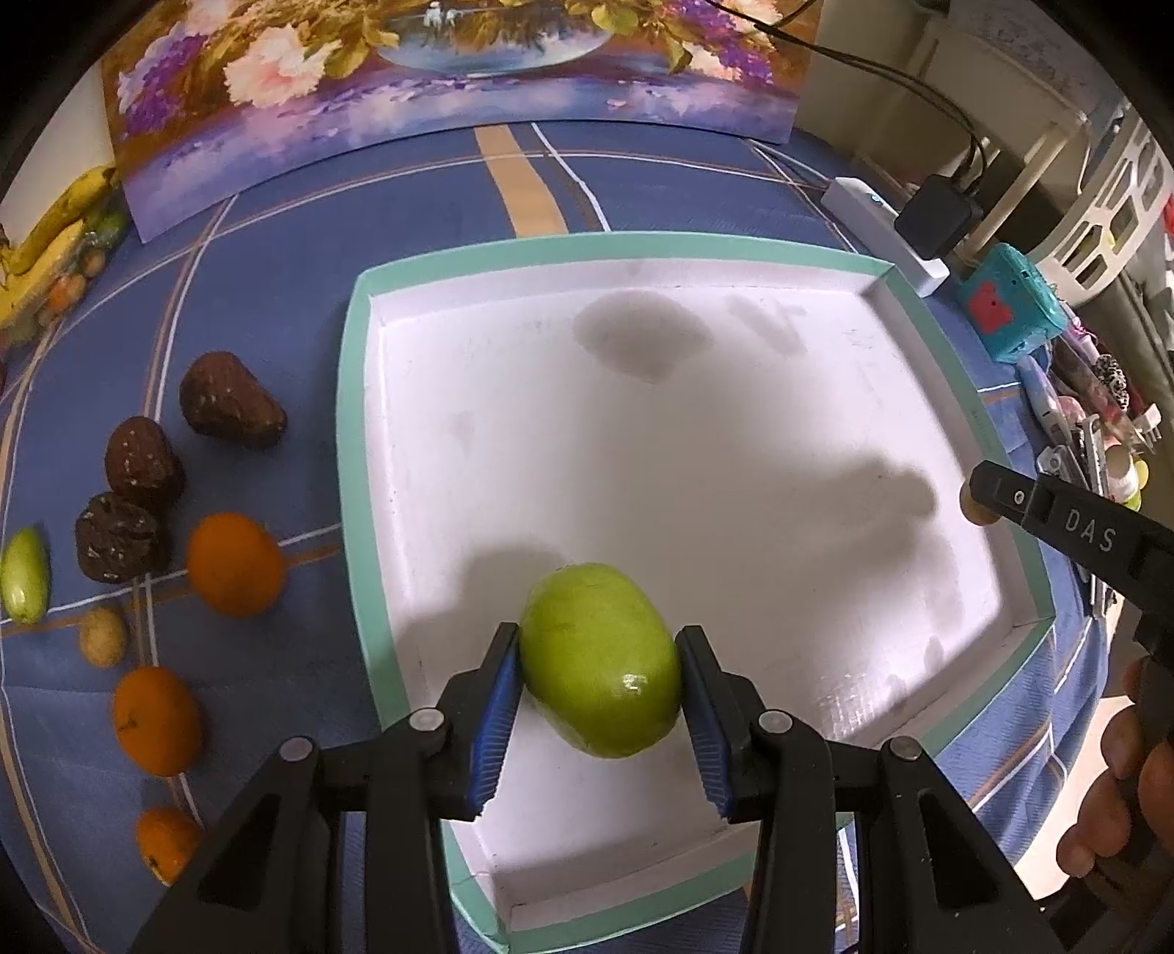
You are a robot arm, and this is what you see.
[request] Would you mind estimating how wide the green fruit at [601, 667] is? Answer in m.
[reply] 0.034
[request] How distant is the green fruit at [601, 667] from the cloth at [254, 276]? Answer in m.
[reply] 0.252
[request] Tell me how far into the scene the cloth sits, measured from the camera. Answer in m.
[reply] 0.163
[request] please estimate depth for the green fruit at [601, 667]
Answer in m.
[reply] 0.092
